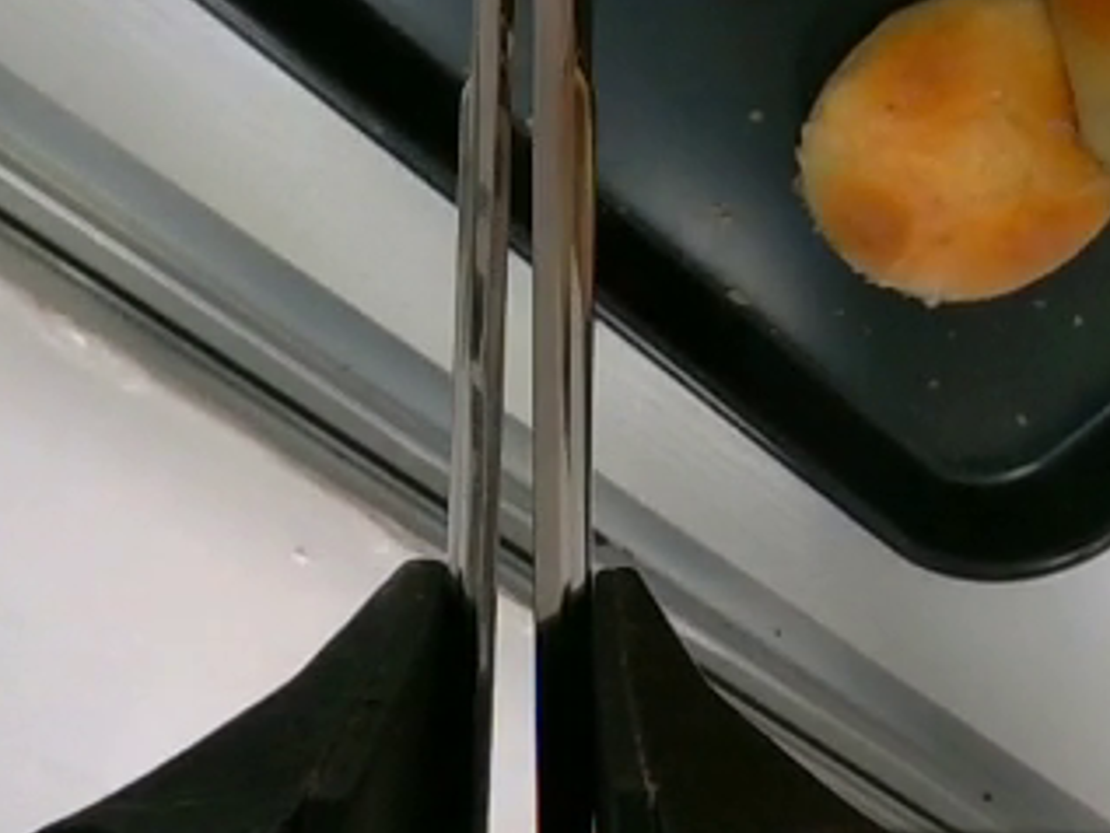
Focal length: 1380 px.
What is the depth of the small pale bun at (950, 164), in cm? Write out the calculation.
Real size ~ 6.2 cm
Edge pixels: (893, 18), (1001, 296)
Apparent size = sqrt((1001 - 893)**2 + (296 - 18)**2) = 298 px
Depth = focal length * real size / apparent size = 1380 * 6.2 / 298 = 28.7 cm
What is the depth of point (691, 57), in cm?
30.1
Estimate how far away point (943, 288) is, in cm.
29.2
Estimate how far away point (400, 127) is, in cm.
29.3
